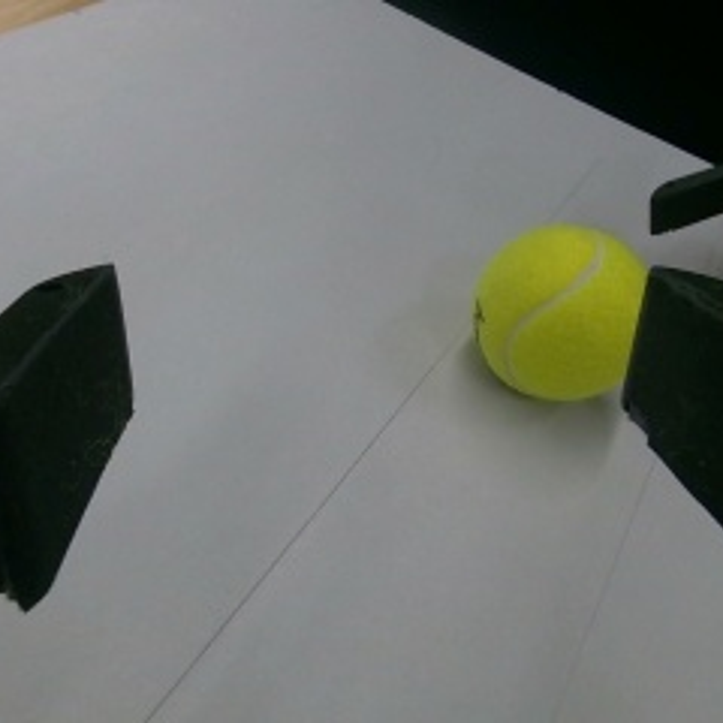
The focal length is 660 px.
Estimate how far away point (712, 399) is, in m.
0.084
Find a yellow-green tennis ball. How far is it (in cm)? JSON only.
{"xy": [561, 278], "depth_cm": 22.3}
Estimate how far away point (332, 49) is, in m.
0.428
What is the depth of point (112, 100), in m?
0.339
